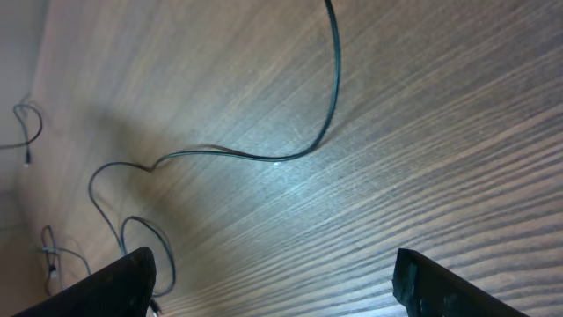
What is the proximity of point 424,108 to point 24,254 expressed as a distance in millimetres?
1079

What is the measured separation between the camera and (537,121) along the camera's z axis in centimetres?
14.3

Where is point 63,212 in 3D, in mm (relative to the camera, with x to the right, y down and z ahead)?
(-460, 117, 605)

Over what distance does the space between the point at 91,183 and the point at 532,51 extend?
0.579 m

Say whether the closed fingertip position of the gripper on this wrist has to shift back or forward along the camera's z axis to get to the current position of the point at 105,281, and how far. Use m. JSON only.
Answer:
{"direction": "back", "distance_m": 0.027}

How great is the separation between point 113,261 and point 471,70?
0.565 m

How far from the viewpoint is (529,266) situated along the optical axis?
0.512 ft

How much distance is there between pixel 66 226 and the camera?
23.93 inches

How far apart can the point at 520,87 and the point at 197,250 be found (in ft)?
1.069

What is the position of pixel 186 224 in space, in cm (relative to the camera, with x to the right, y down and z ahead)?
(-10.9, 7.9, 33.9)

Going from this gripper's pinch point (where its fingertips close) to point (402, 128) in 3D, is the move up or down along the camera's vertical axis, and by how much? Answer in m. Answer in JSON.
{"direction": "up", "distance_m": 0.054}

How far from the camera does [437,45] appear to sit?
0.162 metres

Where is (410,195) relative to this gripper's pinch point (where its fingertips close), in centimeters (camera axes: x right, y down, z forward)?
(8.6, -1.1, 9.1)

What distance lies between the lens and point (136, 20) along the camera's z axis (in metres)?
0.329

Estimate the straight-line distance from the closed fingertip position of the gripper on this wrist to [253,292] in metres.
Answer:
0.224

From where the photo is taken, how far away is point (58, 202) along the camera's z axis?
61.2 centimetres

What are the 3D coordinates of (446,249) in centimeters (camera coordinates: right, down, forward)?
(10.6, 5.8, 17.9)

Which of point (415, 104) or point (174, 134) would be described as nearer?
point (415, 104)

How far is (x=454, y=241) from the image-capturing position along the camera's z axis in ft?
0.575

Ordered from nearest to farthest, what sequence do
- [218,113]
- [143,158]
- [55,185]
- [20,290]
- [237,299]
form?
[218,113] → [237,299] → [143,158] → [55,185] → [20,290]

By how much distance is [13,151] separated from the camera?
0.729m

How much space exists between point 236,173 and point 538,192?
219 mm

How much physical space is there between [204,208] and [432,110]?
24.1 centimetres

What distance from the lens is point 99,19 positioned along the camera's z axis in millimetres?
376

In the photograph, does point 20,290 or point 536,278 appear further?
point 20,290

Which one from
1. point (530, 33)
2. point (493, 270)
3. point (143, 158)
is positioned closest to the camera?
point (530, 33)

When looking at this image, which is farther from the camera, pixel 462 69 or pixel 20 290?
pixel 20 290
